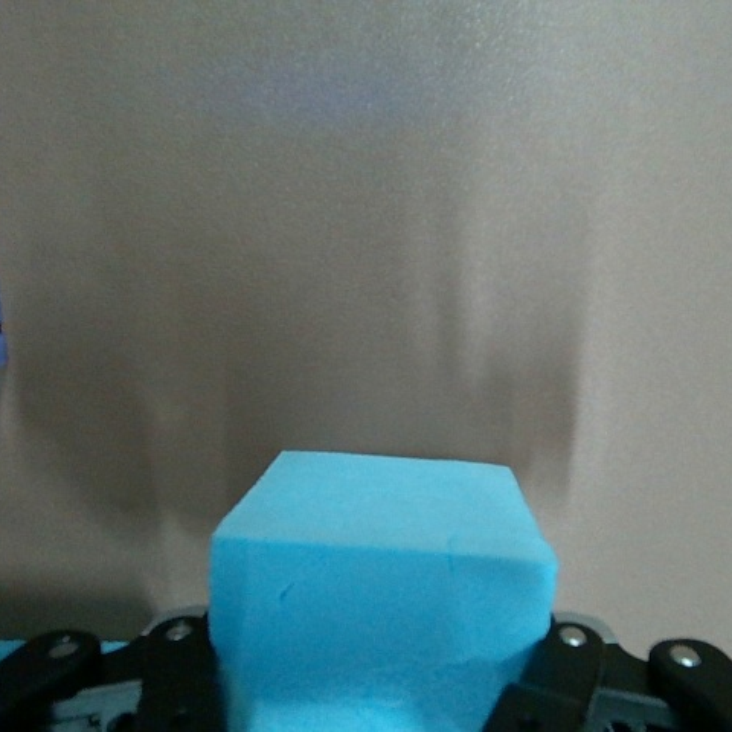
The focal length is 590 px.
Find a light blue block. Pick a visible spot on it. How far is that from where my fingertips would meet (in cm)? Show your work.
Where the fingertips would meet: at (390, 596), depth ~ 16.4 cm
Light blue block: at (383, 586), depth ~ 10.4 cm
Forward = object depth - fingertip depth = 10.4 - 16.4 = -6.0 cm
Right of the fingertips ~ 0.3 cm
Down from the fingertips ~ -2.5 cm
Distance = sqrt(forward**2 + right**2 + down**2) = sqrt((-6.0)**2 + 0.3**2 + (-2.5)**2) = 6.5 cm
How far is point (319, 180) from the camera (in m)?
0.143
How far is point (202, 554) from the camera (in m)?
0.162
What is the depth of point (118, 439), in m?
0.154
